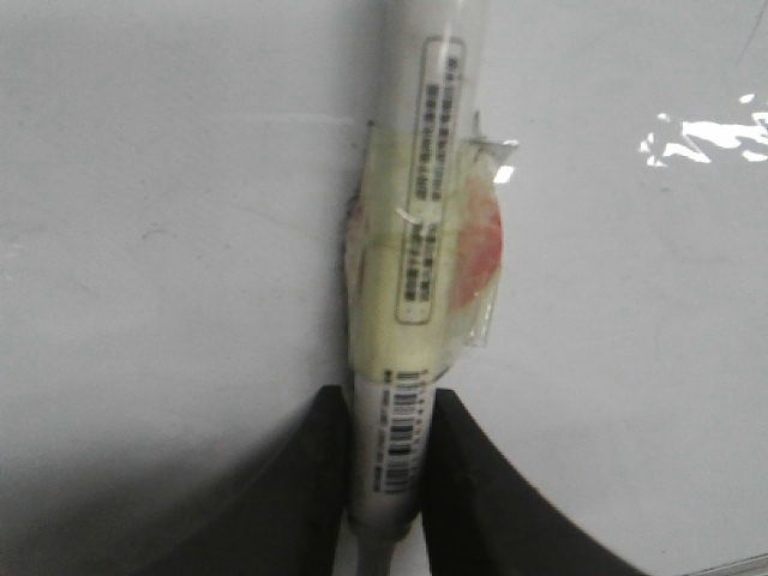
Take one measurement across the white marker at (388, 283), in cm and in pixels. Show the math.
Physical size ≈ 1.7 cm
Endpoints: (348, 279), (448, 290)
Apparent size = √((448 - 348)² + (290 - 279)²) = 101 px
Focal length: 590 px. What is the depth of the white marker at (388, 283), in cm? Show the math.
Depth = focal length · physical size / apparent size = 590 · 1.7 / 101 = 9.9 cm
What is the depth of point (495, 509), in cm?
7.6
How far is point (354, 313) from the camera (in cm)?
10.1
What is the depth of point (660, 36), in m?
0.115
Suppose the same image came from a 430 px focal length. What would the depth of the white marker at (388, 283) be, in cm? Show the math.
Depth = focal length · physical size / apparent size = 430 · 1.7 / 101 = 7.2 cm
